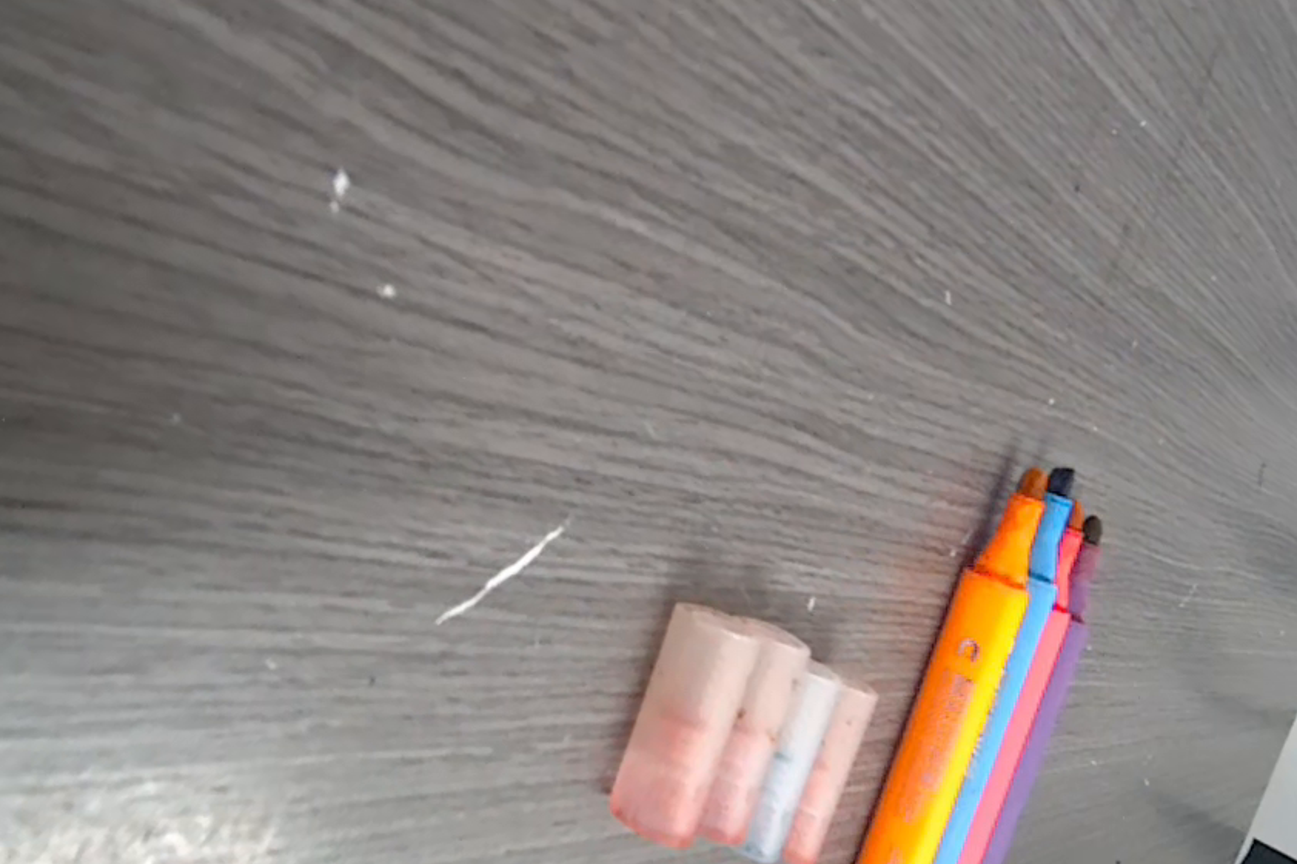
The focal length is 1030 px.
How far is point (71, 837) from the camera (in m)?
0.116
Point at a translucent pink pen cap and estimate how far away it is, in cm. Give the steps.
Pixel: (713, 644)
Edges: (645, 836), (723, 614)
Size in pixels = sqrt((723 - 645)^2 + (836 - 614)^2) = 235 px
True size ≈ 3.7 cm
Depth = focal length * true size / size in pixels = 1030 * 3.7 / 235 = 16.2 cm
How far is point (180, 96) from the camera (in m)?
0.100
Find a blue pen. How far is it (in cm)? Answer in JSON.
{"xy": [1063, 478], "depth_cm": 25.4}
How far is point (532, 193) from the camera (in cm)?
13.1
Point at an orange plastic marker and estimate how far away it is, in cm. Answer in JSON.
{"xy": [991, 593], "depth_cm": 24.3}
